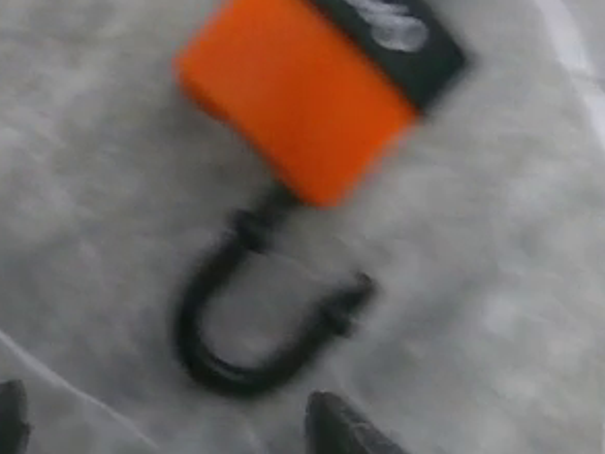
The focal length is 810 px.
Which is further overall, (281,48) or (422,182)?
(422,182)

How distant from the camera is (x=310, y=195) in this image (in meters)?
0.161

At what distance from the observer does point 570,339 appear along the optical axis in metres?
0.187

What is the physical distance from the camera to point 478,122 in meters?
0.185

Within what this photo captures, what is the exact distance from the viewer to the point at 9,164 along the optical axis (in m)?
0.165

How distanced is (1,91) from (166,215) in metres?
0.043

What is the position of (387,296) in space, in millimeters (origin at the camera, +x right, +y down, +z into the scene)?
(18, 15, 179)

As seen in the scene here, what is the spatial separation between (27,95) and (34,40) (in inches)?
0.46

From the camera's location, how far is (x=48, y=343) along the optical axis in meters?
0.165

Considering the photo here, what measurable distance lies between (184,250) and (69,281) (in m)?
0.025

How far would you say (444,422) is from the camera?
18.1cm

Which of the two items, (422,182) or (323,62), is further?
(422,182)

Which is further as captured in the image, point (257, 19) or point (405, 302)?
point (405, 302)

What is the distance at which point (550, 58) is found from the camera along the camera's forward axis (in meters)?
0.189

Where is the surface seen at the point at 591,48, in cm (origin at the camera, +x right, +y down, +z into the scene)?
(6.3, -3.9, 19.1)

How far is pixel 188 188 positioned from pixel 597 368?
0.328 ft

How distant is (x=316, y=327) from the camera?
174 millimetres

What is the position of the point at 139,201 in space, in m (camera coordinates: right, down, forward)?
(-0.035, -0.005, 0.170)

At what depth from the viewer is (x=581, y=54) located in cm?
19.1

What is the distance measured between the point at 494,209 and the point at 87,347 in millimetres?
94

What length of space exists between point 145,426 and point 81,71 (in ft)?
0.251
